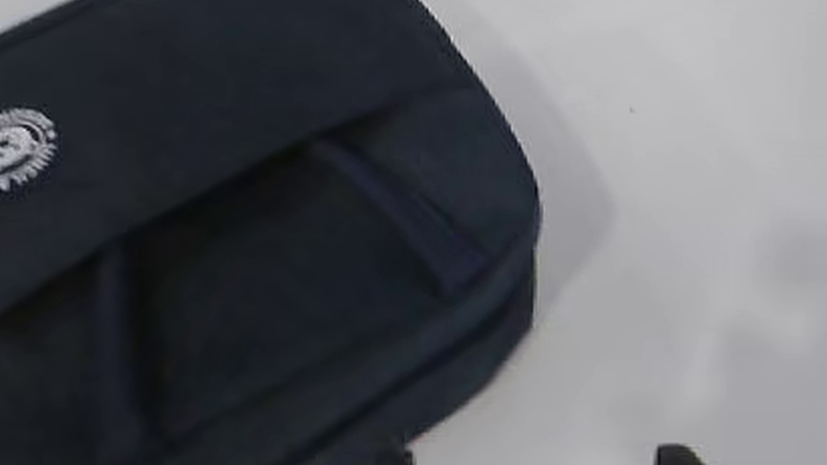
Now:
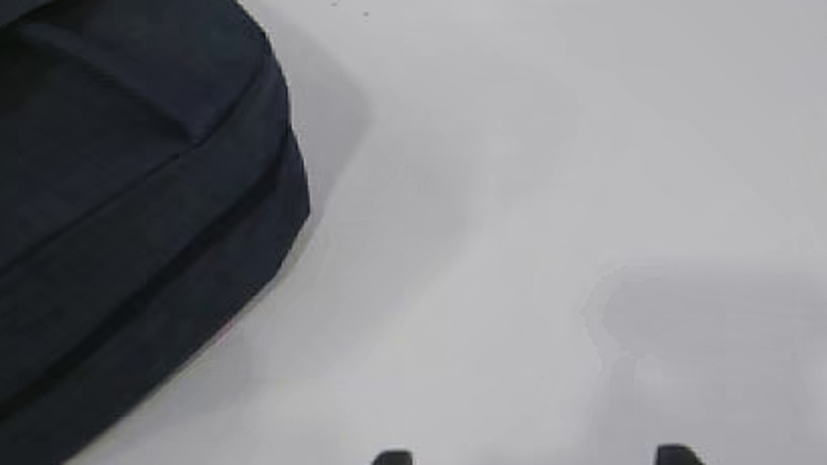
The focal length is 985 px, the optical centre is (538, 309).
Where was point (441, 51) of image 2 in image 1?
[700, 170]
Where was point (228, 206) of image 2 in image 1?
[458, 346]
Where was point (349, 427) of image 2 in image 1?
out of view
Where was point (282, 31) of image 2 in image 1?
[546, 112]
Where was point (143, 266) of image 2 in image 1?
[367, 397]
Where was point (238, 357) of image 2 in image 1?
out of view
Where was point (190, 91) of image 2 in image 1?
[450, 240]
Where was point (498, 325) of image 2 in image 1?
out of view
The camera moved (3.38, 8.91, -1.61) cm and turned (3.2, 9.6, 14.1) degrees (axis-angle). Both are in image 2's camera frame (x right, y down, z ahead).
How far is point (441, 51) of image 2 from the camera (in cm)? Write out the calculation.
Match in image 1: (700, 170)
Lens distortion: small
Corrected for the turn = (700, 170) rotated by (-3.2, -9.6, -14.1) degrees = (503, 212)
Disparity in y = 212 - 51 = 161 px
Pixels from centre = 212 - 309 = -97 px
Depth = (focal length × move down - pixels from centre × move ahead) / disparity = (985 × 8.91 - (-97) × (-1.61)) / 161 = (8776.35 - 156.17) / 161 = 8620.18 / 161 = 53.5 cm
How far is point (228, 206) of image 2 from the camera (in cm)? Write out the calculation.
Match in image 1: (458, 346)
Lens distortion: small
Corrected for the turn = (458, 346) rotated by (-3.2, -9.6, -14.1) degrees = (308, 442)
Disparity in y = 442 - 206 = 236 px
Pixels from centre = 442 - 309 = 133 px
Depth = (focal length × move down - pixels from centre × move ahead) / disparity = (985 × 8.91 - 133 × (-1.61)) / 236 = (8776.35 - (-214.13)) / 236 = 8990.48 / 236 = 38.1 cm
